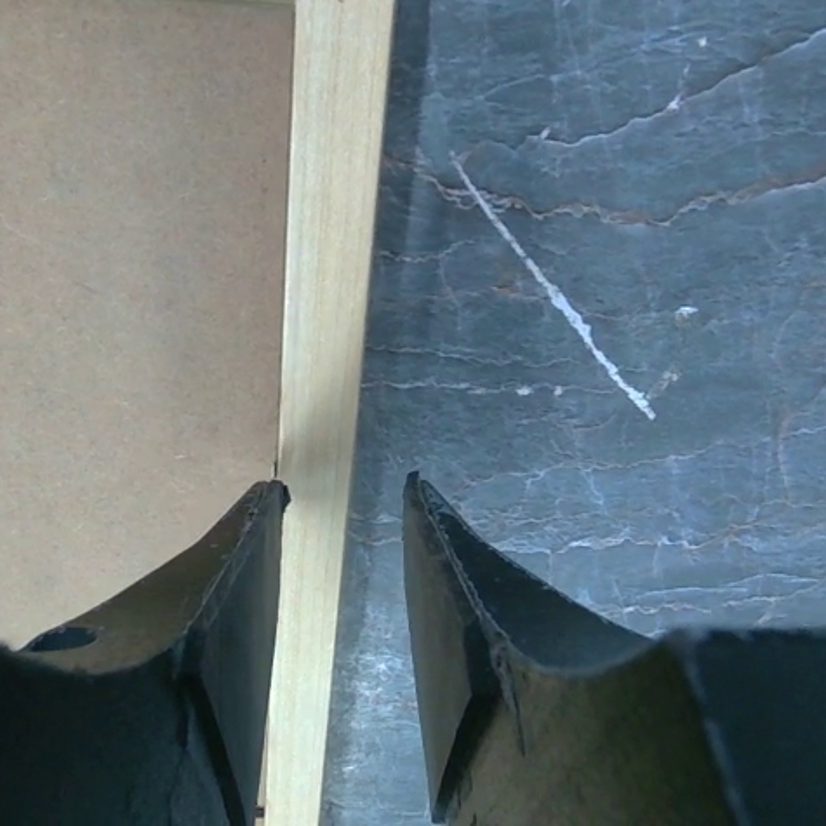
Along the approach axis only, how far from the fingertips to the wooden strip at x=334, y=244? Use inches.
Moving straight along its axis, the tool tip reaches the level of the wooden strip at x=334, y=244 after 1.2 inches.
